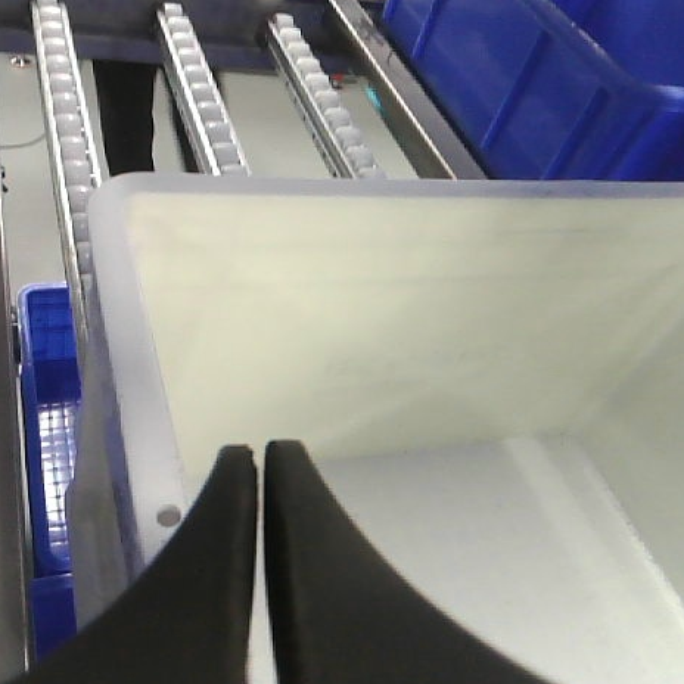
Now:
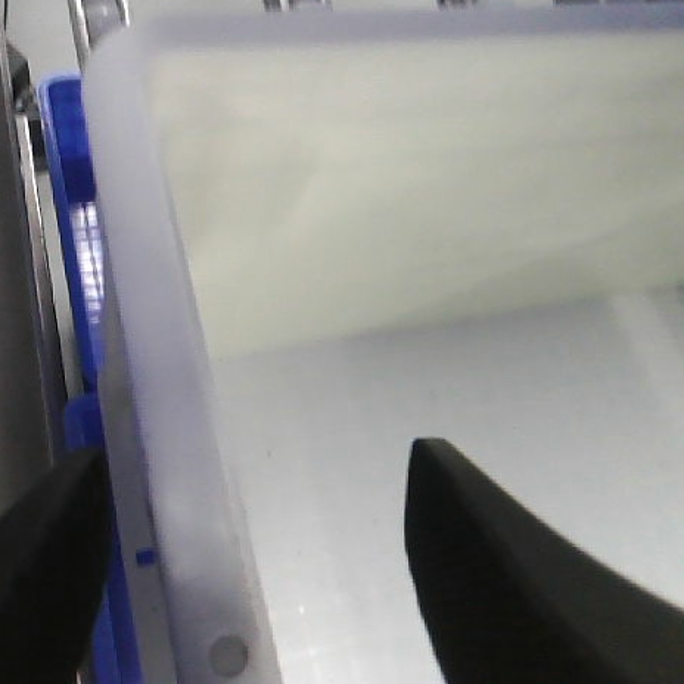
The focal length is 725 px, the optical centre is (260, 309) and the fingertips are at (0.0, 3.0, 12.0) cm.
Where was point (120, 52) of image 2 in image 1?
[106, 190]
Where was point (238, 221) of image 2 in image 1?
[187, 332]
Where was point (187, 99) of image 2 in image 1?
[152, 227]
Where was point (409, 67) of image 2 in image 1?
[309, 213]
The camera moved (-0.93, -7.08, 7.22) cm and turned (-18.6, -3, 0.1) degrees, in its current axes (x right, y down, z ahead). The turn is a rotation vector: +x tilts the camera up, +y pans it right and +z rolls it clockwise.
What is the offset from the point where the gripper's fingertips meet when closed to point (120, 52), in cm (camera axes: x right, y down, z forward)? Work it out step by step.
Match in image 1: (106, 190)
Lens distortion: small
Corrected for the turn = (106, 190) rotated by (18.6, 3, -0.1) degrees = (130, -72)
Parallax in y = -72 − 52 = -124 px
Pixels from centre = -72 − 309 = -381 px
Depth = (focal length × move down − pixels from centre × move ahead) / parallax = (725 × (-7.08) − (-381) × 7.22) / (-124) = (-5133 − (-2750.82)) / (-124) = -2382.18 / (-124) = 19.2 cm
Right of the camera = (x − centre x) × depth / focal length = (120 − 260) × 19.2 / 725 = -3.7 cm
Down from the camera = (y − centre y) × depth / focal length = (52 − 309) × 19.2 / 725 = -6.8 cm
Offset = (right, down, depth) − fingertips = (-3.7, -6.8, 19.2) − (0.0, 3.0, 12.0) = (-3.7, -9.8, 7.2) cm
Between the fingers? no
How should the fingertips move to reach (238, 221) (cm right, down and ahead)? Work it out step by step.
Match in image 1: (187, 332)
Lens distortion: small
Corrected for the turn = (187, 332) rotated by (18.6, 3, -0.1) degrees = (223, 91)
Parallax in y = 91 − 221 = -130 px
Pixels from centre = 91 − 309 = -218 px
Depth = (focal length × move down − pixels from centre × move ahead) / parallax = (725 × (-7.08) − (-218) × 7.22) / (-130) = (-5133 − (-1573.96)) / (-130) = -3559.04 / (-130) = 27.4 cm
Right of the camera = (x − centre x) × depth / focal length = (238 − 260) × 27.4 / 725 = -0.8 cm
Down from the camera = (y − centre y) × depth / focal length = (221 − 309) × 27.4 / 725 = -3.3 cm
Offset = (right, down, depth) − fingertips = (-0.8, -3.3, 27.4) − (0.0, 3.0, 12.0) = (-0.8, -6.3, 15.4) cm
Between the fingers? no
